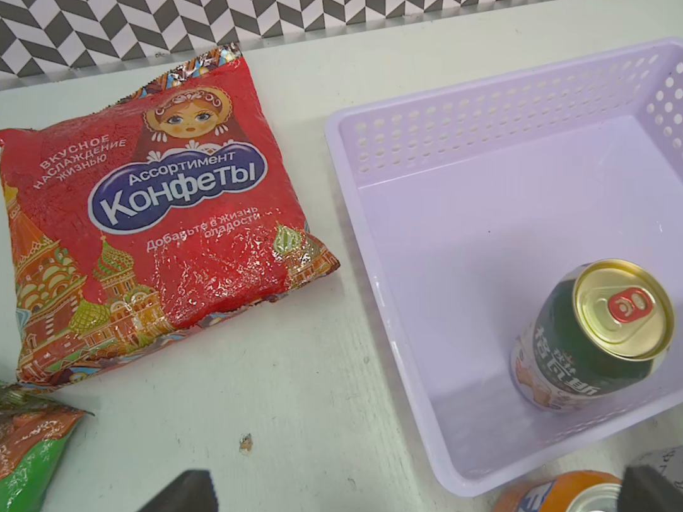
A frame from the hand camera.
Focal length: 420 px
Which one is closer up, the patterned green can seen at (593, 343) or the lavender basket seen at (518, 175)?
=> patterned green can
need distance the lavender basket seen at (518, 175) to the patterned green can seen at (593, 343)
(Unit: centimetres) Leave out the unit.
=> 21
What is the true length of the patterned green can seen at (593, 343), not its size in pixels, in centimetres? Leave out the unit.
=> 11
